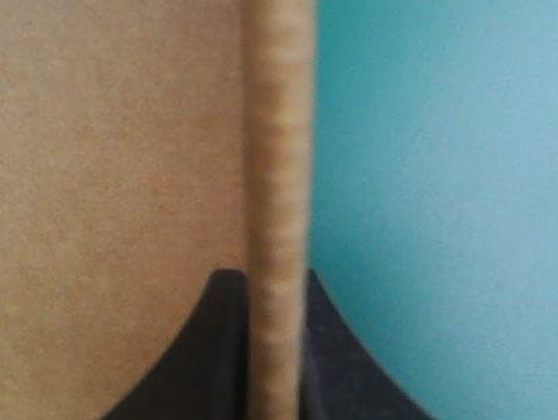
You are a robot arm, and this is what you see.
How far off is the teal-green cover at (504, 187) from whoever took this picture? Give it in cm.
33.1
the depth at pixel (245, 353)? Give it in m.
0.096
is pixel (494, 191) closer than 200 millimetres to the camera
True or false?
False.
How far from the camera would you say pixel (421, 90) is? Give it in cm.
35.2
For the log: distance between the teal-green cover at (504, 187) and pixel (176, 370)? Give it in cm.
27.5
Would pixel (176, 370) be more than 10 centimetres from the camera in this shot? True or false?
False.
